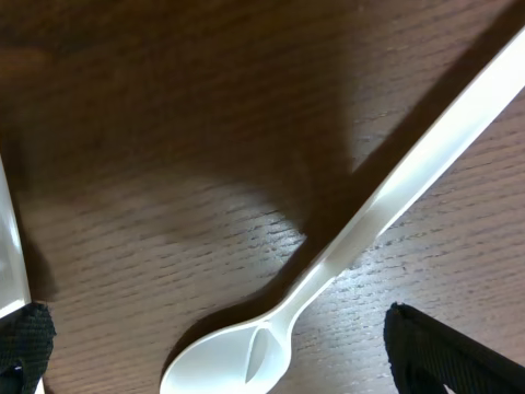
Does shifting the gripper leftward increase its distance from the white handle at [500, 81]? Yes
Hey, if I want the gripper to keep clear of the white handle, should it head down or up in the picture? Down
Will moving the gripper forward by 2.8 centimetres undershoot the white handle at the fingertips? No
